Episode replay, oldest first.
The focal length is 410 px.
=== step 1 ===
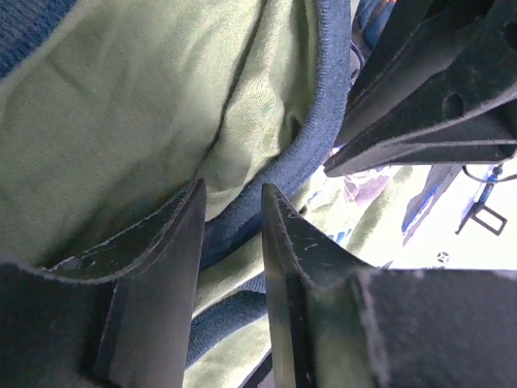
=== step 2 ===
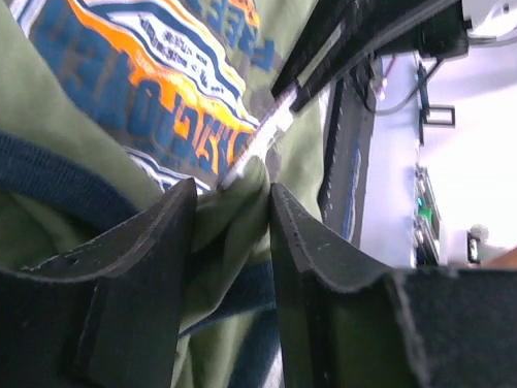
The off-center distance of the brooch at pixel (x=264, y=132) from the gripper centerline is 12 mm to the right.
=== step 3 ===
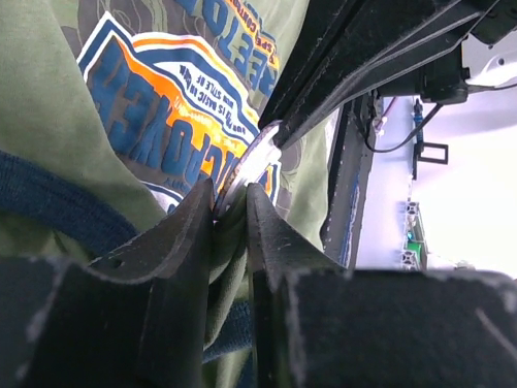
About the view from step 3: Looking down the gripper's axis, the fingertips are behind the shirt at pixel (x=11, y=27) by 18 mm.
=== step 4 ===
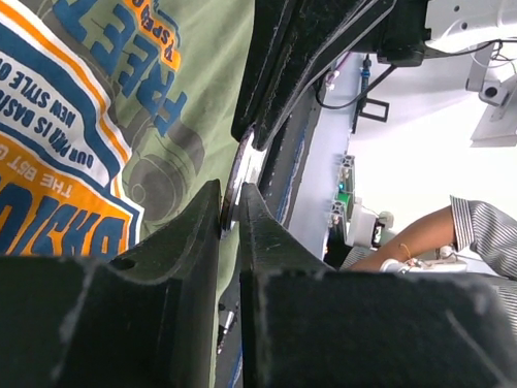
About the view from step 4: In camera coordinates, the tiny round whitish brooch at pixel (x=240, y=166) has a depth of 136 mm.
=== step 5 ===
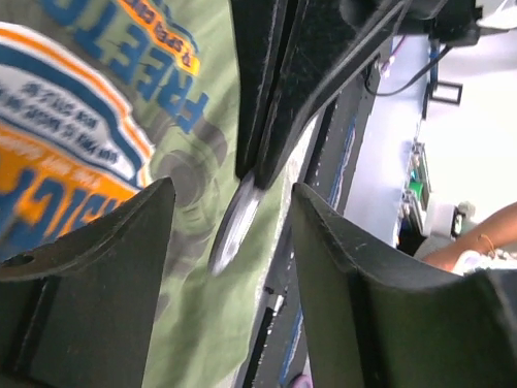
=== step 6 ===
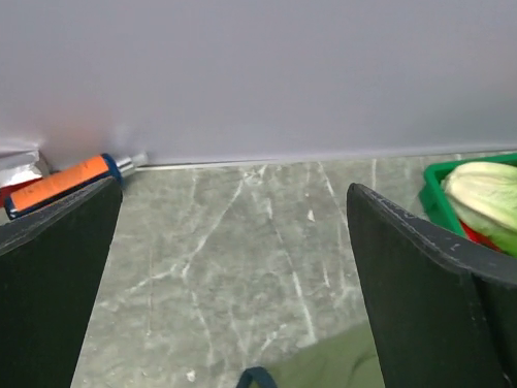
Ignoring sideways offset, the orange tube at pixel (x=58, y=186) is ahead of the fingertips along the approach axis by 194 mm.
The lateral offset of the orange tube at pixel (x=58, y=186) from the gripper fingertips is 233 mm to the left.
